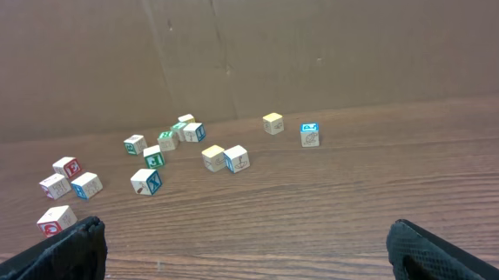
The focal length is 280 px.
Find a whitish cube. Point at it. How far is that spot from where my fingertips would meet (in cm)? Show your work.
Where the fingertips would meet: pixel (252, 232), depth ≈ 9.5 cm
Whitish cube: pixel (146, 182), depth ≈ 43.2 cm
Ahead = object depth − fingertip depth = 43.2 − 9.5 = 33.7 cm
Right of the fingertips ≈ -16.4 cm
Down from the fingertips ≈ 4.7 cm
Total distance = √(ahead² + right² + down²) = √(33.7² + (-16.4)² + 4.7²) = 37.8 cm
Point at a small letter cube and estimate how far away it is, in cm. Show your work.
Position in the image: (56, 186)
Opposite edges: (49, 177), (61, 195)
Apparent size = √((61 − 49)² + (195 − 177)²) = 22 px
Actual size ≈ 3.8 cm
Distance = focal length × actual size / apparent size = 280 × 3.8 / 22 = 48.4 cm
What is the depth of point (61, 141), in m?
0.733
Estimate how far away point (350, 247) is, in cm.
29.5
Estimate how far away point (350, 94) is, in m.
0.596
